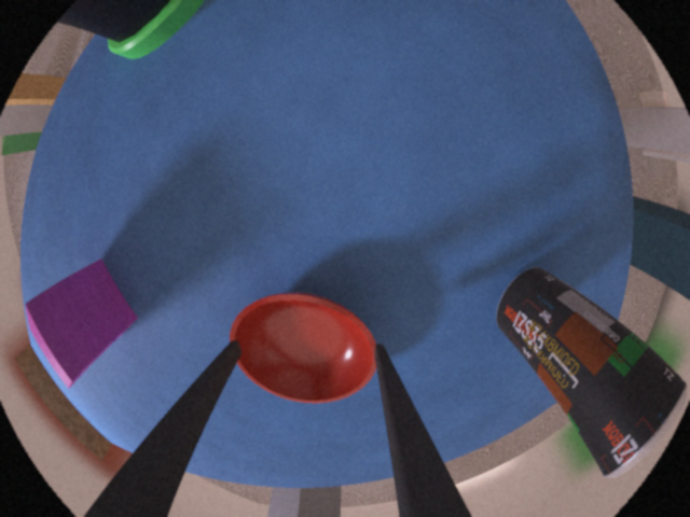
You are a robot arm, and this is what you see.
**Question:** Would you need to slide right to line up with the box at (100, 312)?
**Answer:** no

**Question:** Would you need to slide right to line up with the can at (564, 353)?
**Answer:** yes

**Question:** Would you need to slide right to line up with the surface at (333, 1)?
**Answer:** yes

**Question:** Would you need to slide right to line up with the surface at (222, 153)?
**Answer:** no

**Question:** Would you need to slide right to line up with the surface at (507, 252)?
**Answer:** yes

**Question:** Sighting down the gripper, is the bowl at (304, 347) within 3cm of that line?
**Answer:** yes

